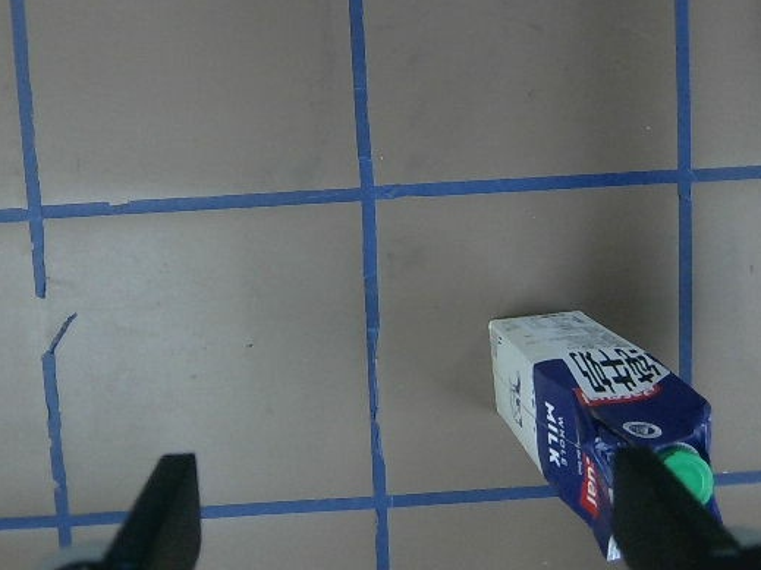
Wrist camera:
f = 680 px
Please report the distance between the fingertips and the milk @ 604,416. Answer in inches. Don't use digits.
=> Nine inches.
